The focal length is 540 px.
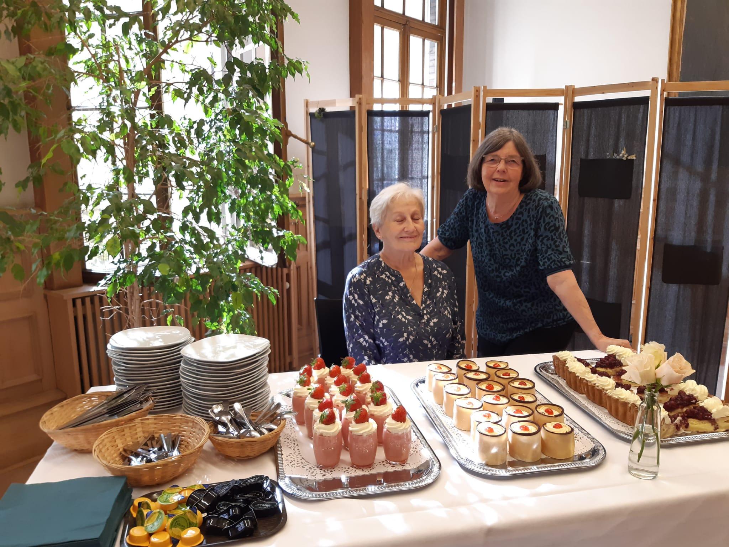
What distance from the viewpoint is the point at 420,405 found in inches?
63.9

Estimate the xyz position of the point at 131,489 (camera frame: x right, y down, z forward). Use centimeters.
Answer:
(-51, 47, 118)

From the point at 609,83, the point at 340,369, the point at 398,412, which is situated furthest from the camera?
the point at 609,83

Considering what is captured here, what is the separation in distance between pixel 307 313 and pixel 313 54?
80.0 inches

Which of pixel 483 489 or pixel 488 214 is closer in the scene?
pixel 483 489

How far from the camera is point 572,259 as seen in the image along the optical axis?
7.16 ft

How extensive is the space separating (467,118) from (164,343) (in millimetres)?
2586

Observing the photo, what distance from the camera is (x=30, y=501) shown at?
1.10m

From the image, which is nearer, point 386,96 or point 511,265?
point 511,265

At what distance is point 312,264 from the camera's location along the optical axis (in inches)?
158

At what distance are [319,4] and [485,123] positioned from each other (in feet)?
5.78

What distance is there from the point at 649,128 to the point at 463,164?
43.5 inches

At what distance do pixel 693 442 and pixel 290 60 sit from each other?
2027 mm

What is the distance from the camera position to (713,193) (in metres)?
3.12

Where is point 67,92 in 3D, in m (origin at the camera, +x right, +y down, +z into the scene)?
(-1.05, -0.64, 1.90)

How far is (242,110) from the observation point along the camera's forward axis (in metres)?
1.87

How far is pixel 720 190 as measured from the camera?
10.2 ft

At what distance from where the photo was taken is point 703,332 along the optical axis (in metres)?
3.24

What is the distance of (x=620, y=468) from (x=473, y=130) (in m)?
2.52

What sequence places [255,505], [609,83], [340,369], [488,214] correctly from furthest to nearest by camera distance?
[609,83]
[488,214]
[340,369]
[255,505]

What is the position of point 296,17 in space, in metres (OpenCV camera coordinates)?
(-0.30, -1.13, 2.37)

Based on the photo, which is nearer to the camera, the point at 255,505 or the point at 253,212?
the point at 255,505

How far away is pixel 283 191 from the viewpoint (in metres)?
2.20
